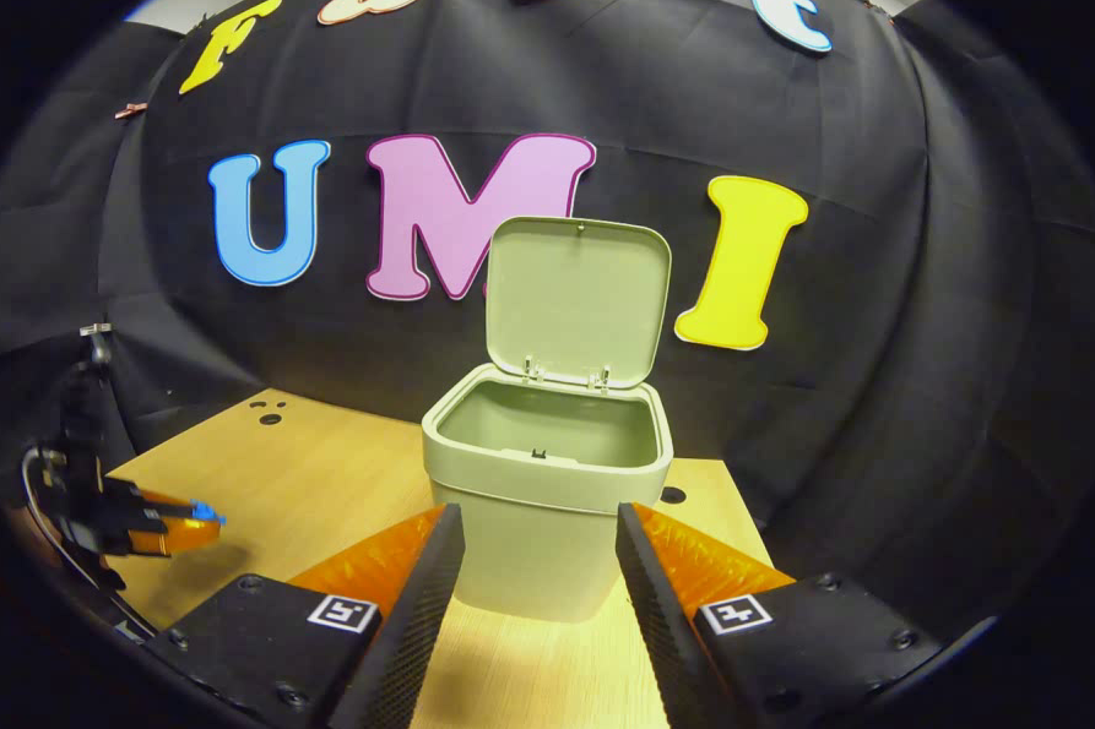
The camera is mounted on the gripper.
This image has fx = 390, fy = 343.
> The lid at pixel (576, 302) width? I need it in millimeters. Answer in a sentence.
The lid at pixel (576, 302) measures 197 millimeters across.
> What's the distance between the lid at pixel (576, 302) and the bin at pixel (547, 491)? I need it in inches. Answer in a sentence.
The 3D distance between the lid at pixel (576, 302) and the bin at pixel (547, 491) comes to 9.2 inches.
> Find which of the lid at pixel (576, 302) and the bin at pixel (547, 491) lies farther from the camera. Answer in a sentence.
Between the lid at pixel (576, 302) and the bin at pixel (547, 491), the greater distance from the camera belongs to the lid.
